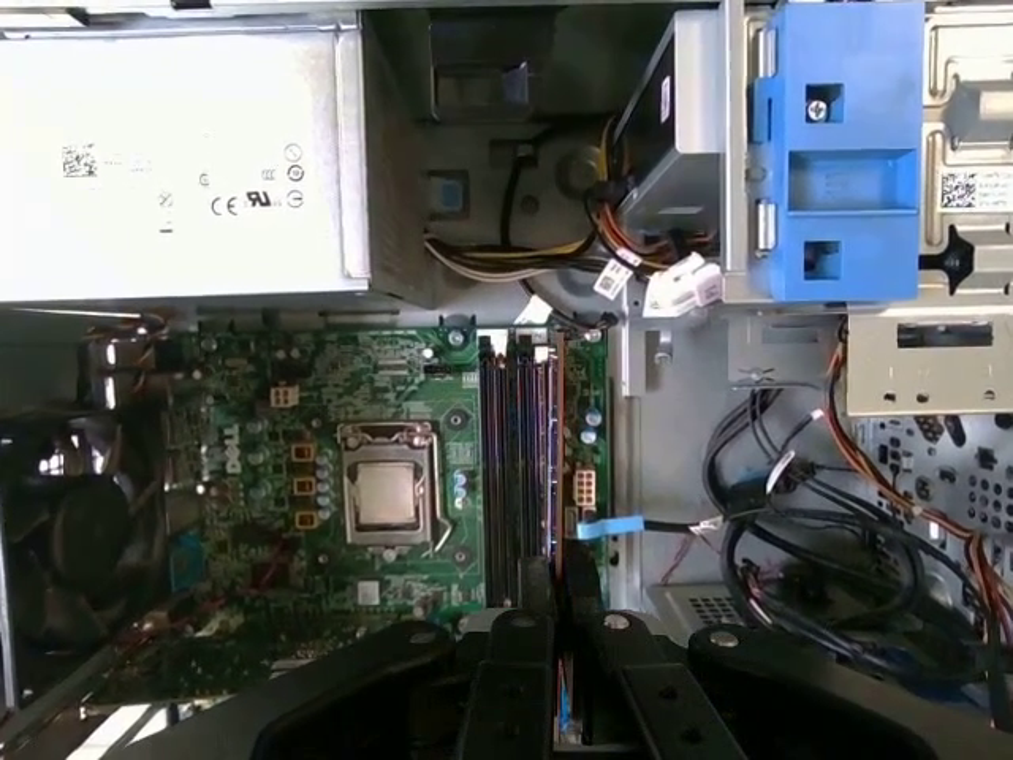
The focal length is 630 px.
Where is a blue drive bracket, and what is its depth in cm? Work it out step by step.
Position in the image: (834, 138)
Endpoints: (752, 150), (919, 153)
Size in pixels = √((919 − 752)² + (153 − 150)²) = 167 px
True size ≈ 4.5 cm
Distance = focal length × true size / size in pixels = 630 × 4.5 / 167 = 17.0 cm
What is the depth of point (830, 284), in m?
0.176
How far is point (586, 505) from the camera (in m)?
0.330
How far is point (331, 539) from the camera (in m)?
0.341
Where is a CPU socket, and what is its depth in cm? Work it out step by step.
Position in the image: (388, 458)
Endpoints: (387, 423), (392, 545)
Size in pixels = √((392 − 387)² + (545 − 423)²) = 122 px
True size ≈ 6.6 cm
Distance = focal length × true size / size in pixels = 630 × 6.6 / 122 = 34.1 cm
